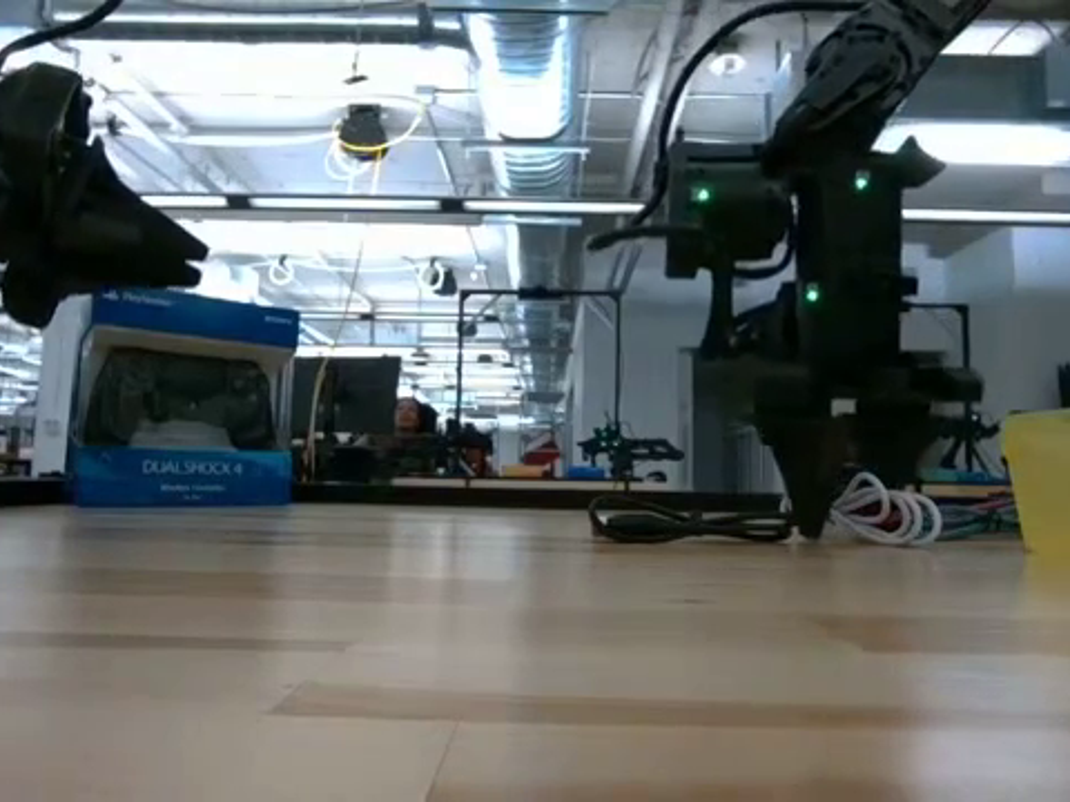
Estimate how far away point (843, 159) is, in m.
0.404
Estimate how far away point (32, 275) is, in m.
0.434
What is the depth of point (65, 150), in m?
0.381
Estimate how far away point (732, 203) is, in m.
0.394
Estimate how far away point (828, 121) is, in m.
0.383
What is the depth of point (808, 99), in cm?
38.0
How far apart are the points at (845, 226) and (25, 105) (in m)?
0.405
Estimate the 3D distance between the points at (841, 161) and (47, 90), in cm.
39.9
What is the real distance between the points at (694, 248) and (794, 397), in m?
0.108
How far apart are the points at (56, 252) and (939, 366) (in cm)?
52.1
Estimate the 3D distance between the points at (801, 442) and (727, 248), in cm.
11.4
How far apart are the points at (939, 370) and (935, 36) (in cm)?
18.4
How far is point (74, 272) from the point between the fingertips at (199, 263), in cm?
6.7
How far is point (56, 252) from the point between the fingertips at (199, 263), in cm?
7.7
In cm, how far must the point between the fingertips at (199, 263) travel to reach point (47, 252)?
8.1
